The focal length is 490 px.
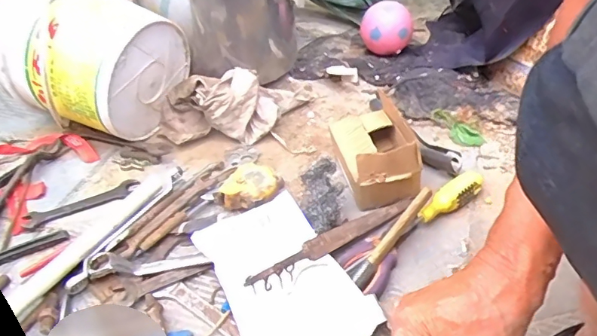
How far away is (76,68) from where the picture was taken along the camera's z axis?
1.895 ft

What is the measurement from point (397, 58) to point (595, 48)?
0.761 metres

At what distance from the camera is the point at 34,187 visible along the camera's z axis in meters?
0.610

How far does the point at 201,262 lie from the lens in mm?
518

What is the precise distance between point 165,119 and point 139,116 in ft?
0.166

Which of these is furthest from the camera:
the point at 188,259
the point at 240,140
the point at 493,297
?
the point at 240,140

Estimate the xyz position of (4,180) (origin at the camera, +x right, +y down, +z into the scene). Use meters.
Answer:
(-0.364, 0.015, 0.600)

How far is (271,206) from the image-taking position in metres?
0.537

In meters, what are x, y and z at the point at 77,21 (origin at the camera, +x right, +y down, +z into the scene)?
(-0.270, -0.179, 0.594)

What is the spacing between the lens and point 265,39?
83.5 centimetres

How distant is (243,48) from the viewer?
788mm

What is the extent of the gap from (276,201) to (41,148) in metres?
0.345

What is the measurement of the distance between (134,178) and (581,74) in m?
0.572

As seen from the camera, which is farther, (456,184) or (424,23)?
(424,23)

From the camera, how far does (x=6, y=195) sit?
0.579 meters

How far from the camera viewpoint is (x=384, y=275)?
50.1 cm

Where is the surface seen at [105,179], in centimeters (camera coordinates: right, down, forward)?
(-24.9, 1.5, 62.9)

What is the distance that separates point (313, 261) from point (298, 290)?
0.122 ft

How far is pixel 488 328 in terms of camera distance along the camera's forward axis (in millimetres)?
292

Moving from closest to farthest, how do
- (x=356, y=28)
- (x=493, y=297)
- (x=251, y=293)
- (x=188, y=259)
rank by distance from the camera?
(x=493, y=297) → (x=251, y=293) → (x=188, y=259) → (x=356, y=28)

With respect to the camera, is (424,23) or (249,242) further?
(424,23)

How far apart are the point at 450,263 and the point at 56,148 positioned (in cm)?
51.9

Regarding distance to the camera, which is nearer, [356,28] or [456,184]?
[456,184]
